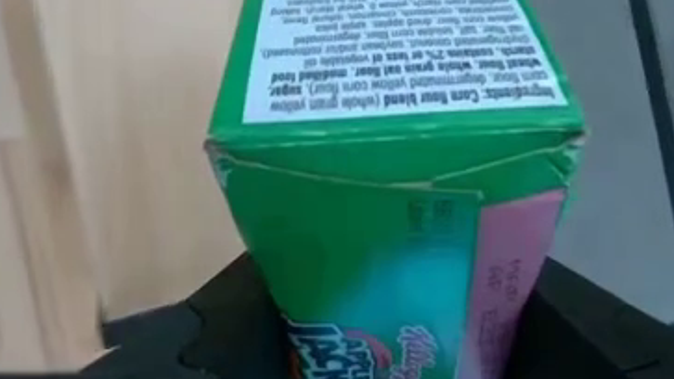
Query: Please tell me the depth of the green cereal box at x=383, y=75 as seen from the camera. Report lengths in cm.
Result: 6.9 cm from the camera.
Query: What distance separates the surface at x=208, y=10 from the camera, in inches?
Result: The depth is 11.2 in.
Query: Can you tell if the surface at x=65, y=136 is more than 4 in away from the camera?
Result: Yes.
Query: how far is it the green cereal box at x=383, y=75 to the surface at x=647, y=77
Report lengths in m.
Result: Looks like 1.929 m.
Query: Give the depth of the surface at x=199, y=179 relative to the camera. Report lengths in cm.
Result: Estimated at 28.7 cm.
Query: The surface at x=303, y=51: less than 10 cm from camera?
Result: Yes.
